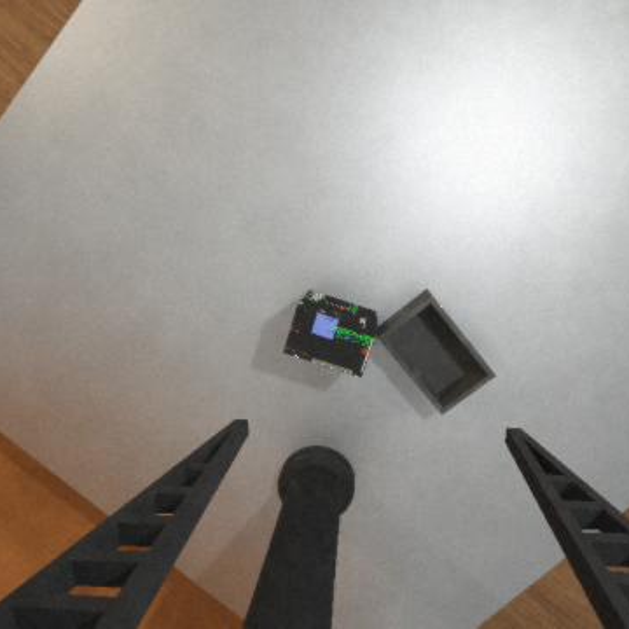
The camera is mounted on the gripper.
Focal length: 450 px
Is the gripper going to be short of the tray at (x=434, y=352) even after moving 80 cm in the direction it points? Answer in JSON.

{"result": false}

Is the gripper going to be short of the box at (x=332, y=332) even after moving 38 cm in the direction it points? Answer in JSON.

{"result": false}

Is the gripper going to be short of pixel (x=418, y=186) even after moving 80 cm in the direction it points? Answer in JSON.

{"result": false}

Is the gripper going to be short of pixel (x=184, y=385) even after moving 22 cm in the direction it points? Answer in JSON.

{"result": true}

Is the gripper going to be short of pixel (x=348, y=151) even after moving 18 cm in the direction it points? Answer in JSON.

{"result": true}

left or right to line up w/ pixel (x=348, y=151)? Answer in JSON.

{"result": "left"}

